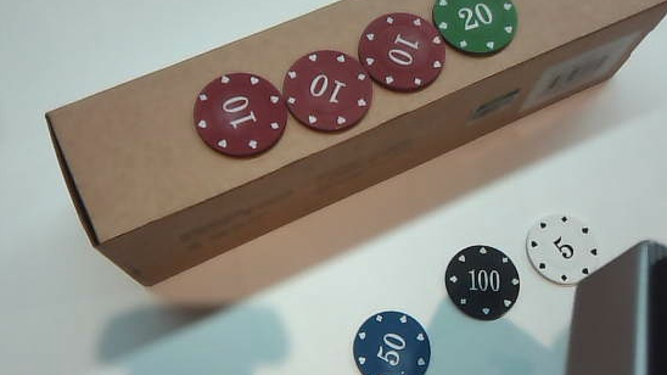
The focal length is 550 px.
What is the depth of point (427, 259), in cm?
29.3
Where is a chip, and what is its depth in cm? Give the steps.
Location: (392, 350)
Edges: (353, 350), (430, 350)
Span in pixels = 430 - 353 = 77 px
Real span ≈ 3.9 cm
Depth = focal length * real span / span in pixels = 550 * 3.9 / 77 = 27.9 cm
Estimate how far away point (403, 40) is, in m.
0.247
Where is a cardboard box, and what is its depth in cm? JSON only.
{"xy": [164, 203], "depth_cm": 22.3}
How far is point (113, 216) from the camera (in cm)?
22.0
